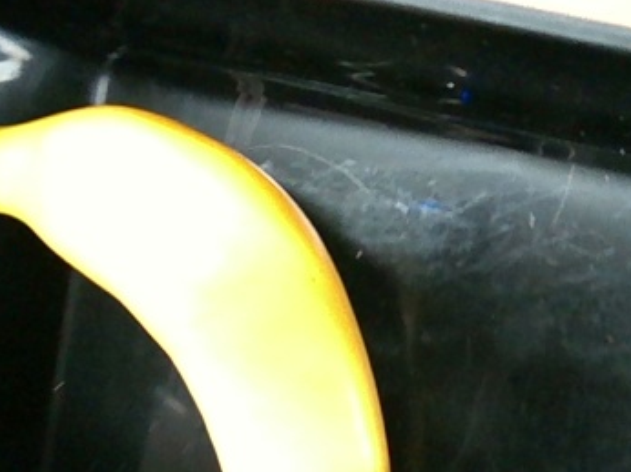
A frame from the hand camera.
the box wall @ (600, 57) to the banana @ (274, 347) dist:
77 mm
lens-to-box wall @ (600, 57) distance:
119 mm
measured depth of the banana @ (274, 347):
130 mm
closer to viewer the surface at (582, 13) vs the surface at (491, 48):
The surface at (491, 48)
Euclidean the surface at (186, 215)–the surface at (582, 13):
138 mm
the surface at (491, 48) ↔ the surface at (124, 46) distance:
122 mm
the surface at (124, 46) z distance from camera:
212 mm
